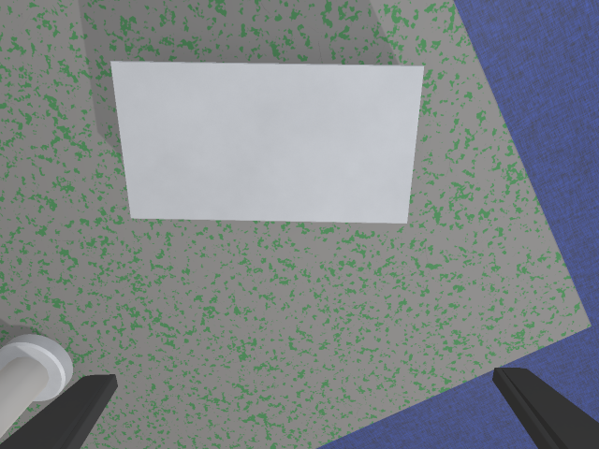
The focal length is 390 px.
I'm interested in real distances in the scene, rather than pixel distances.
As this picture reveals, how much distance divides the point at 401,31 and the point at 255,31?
14.1 centimetres

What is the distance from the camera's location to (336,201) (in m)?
0.35

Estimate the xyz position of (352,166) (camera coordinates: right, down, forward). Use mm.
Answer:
(46, -51, 338)

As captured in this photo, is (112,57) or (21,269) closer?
(112,57)

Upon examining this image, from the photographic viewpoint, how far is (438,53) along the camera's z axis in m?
0.38

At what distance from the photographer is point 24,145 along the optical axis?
41.4 centimetres

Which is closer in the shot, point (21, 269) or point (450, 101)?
point (450, 101)

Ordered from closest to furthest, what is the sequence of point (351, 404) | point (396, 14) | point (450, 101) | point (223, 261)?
point (396, 14) → point (450, 101) → point (223, 261) → point (351, 404)

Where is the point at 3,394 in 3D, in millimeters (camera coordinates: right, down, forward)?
(-323, 185, 423)

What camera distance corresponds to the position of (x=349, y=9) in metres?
0.37

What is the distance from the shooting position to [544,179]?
43.36 inches

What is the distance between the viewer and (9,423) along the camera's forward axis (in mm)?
420

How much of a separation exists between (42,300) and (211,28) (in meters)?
0.38

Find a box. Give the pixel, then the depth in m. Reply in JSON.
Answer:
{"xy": [268, 140], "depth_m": 0.333}

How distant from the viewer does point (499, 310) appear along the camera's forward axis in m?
0.47

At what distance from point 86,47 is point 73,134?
89 mm

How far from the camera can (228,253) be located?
0.45 metres

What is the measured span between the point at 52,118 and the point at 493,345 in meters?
0.57
